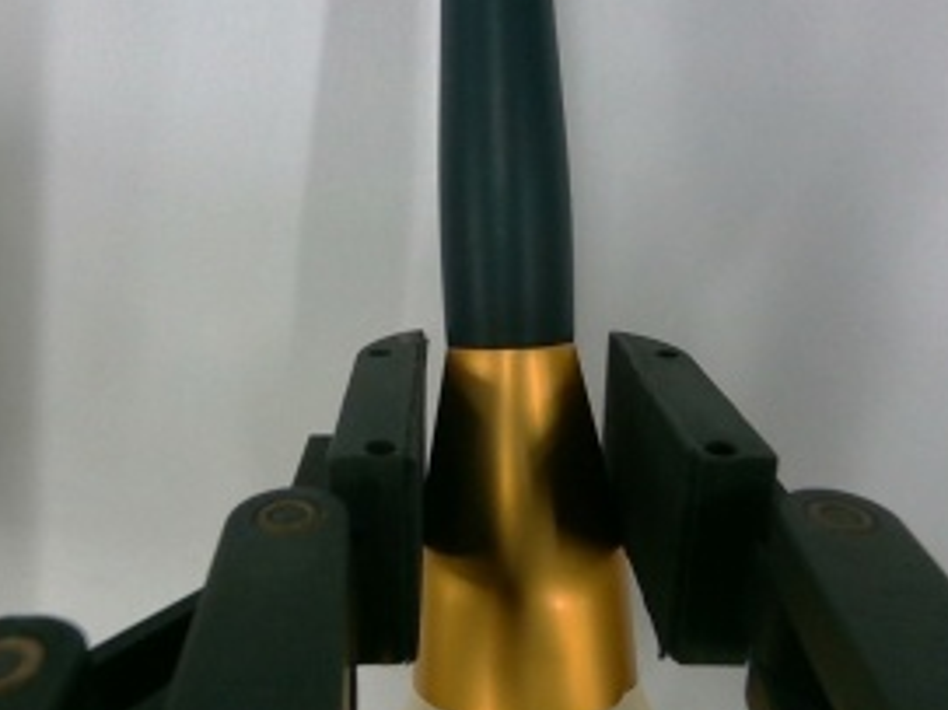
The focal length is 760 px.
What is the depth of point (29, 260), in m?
0.14
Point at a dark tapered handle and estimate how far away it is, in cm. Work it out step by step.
Pixel: (501, 152)
Endpoints: (442, 136), (561, 136)
Size in pixels = 561 - 442 = 119 px
Actual size ≈ 1.4 cm
Distance = focal length × actual size / size in pixels = 760 × 1.4 / 119 = 8.9 cm
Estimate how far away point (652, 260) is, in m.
0.14
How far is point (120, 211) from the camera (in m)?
0.14
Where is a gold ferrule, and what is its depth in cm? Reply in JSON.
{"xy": [522, 638], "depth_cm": 7.7}
